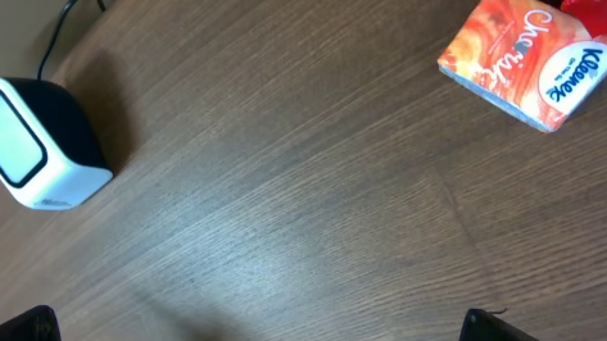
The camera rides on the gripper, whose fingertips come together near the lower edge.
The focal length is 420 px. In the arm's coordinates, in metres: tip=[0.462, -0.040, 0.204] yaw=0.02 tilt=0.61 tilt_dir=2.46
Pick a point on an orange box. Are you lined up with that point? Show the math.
Orange box: pixel (524, 55)
Where the gripper would land if it went straight down: (409, 214)
Gap right in the image ≈ 0.062 m
Gap up in the image ≈ 0.093 m
Image right, in the arm's axes = (cos(yaw), sin(yaw)) = (cos(0.02), sin(0.02)) = (1.000, 0.020)
Image up, in the arm's axes = (-sin(yaw), cos(yaw)) = (-0.020, 1.000)
Move = gap right × image right + gap up × image up = 0.062 × (1.000, 0.020) + 0.093 × (-0.020, 1.000) = (0.060, 0.094) m
New position = tip + move = (0.462, -0.040) + (0.060, 0.094) = (0.522, 0.054) m
Length of the move = √(0.060² + 0.094²) = 0.112 m
Lined up (within 0.02 m)? 0.112 ≥ 0.02, so no
